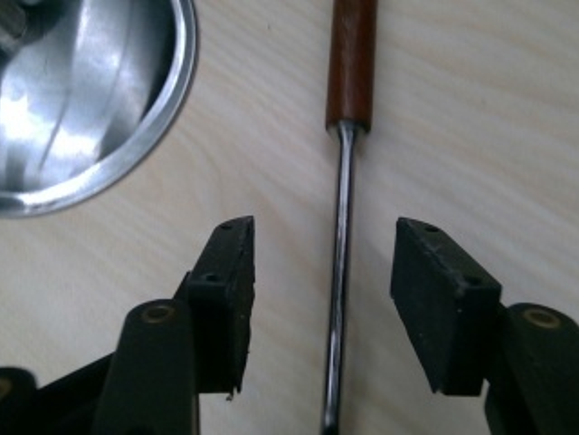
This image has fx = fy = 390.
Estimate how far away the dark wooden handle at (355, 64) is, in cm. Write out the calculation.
Physical size ≈ 1.7 cm
Endpoints: (330, 63), (373, 65)
Size in pixels = √((373 − 330)² + (65 − 63)²) = 43 px
Depth = focal length × physical size / size in pixels = 390 × 1.7 / 43 = 15.4 cm
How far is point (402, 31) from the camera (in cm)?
16.9
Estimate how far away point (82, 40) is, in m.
0.173
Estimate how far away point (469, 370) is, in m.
0.072
